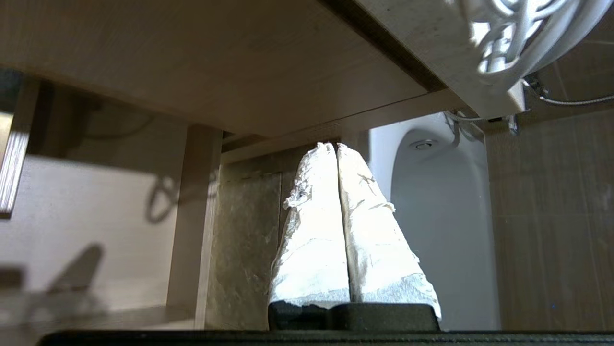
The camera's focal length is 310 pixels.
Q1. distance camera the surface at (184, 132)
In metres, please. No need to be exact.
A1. 0.68

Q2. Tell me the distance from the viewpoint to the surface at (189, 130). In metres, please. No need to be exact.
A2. 0.67

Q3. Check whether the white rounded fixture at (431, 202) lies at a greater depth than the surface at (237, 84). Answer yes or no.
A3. Yes

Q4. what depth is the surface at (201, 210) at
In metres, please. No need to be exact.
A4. 0.58

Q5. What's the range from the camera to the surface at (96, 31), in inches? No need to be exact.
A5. 10

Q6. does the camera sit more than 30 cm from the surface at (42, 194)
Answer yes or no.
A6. Yes

